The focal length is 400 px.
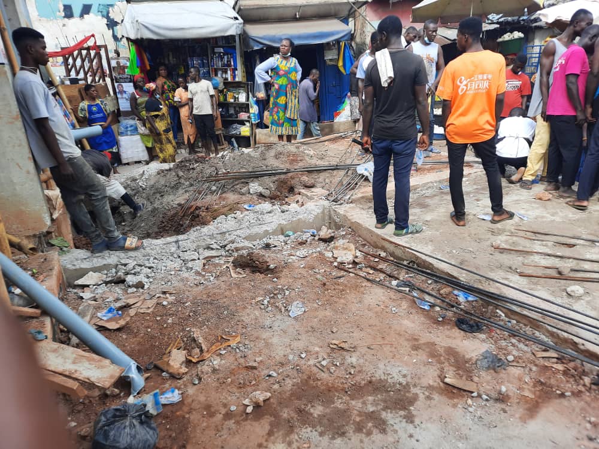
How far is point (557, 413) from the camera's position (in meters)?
2.28

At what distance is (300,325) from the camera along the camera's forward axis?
316cm

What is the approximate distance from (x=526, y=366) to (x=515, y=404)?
369 millimetres

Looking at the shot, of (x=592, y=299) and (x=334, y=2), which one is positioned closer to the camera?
(x=592, y=299)

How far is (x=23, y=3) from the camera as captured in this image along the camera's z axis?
16.1 feet

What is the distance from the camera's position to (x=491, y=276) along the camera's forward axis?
345 cm

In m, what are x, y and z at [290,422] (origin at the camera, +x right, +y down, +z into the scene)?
(-0.05, 1.14, 2.30)

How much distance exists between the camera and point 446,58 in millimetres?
14375

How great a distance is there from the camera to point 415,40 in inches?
290

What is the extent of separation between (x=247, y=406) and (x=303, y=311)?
108cm

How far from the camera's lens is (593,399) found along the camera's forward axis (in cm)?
236

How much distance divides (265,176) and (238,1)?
6.10m

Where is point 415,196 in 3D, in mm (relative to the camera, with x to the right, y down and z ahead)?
(1630, -392, 5641)

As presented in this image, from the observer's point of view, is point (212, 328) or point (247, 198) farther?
point (247, 198)

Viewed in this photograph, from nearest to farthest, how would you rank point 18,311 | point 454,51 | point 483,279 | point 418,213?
point 18,311 < point 483,279 < point 418,213 < point 454,51

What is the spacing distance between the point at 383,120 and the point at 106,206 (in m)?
3.06

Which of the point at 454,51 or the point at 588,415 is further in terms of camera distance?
the point at 454,51

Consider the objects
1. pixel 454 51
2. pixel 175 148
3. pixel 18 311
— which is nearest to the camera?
pixel 18 311

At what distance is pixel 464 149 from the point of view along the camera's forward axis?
424 cm

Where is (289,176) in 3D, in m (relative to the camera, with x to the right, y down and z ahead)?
(-0.17, -0.84, 6.95)

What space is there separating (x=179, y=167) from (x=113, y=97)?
3.67 meters

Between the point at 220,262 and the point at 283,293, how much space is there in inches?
41.1

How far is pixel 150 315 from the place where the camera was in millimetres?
3352
